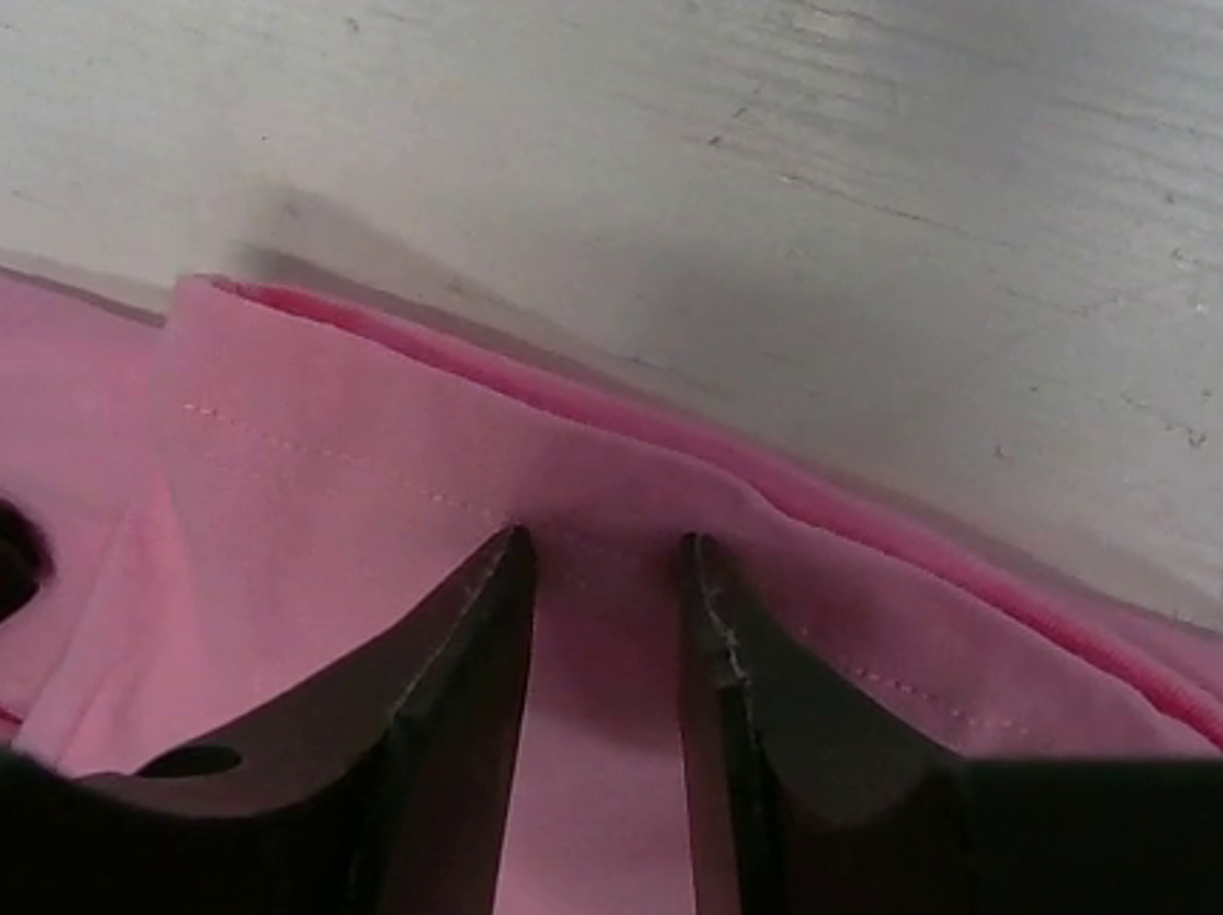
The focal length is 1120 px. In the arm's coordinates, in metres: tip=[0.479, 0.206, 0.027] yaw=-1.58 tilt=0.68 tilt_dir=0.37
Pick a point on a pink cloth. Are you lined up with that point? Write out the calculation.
Pink cloth: at (255, 474)
Spot straight below the gripper: (603, 560)
Gap right in the picture ≈ -0.050 m
Gap up in the picture ≈ 0.009 m
Picture right, in the arm's axes = (cos(yaw), sin(yaw)) = (cos(-1.58), sin(-1.58)) = (-0.009, -1.000)
Picture up, in the arm's axes = (-sin(yaw), cos(yaw)) = (1.000, -0.009)
Move = gap right × picture right + gap up × picture up = -0.050 × (-0.009, -1.000) + 0.009 × (1.000, -0.009) = (0.009, 0.050) m
Target = tip + move = (0.479, 0.206) + (0.009, 0.050) = (0.488, 0.256) m
Length of the move = √(0.009² + 0.050²) = 0.051 m
Lined up (within 0.02 m)? 0.051 ≥ 0.02, so no
